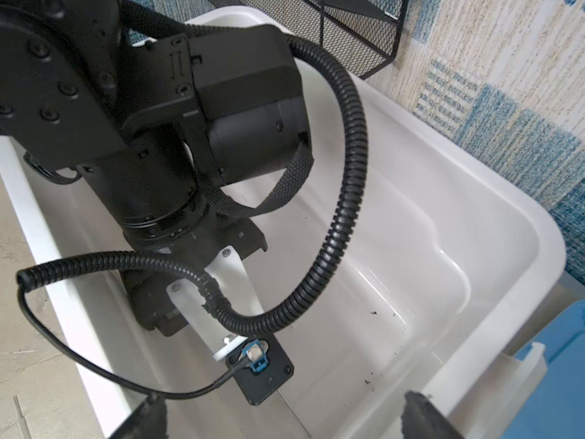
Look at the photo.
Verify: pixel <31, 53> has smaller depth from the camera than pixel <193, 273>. yes
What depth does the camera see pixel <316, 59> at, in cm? approximately 15.9 cm
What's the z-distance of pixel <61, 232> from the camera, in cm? approximately 20.1 cm
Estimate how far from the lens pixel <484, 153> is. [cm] approximately 40.5 cm
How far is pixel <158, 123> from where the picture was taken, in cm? approximately 16.0 cm
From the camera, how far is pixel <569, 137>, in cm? approximately 32.9 cm
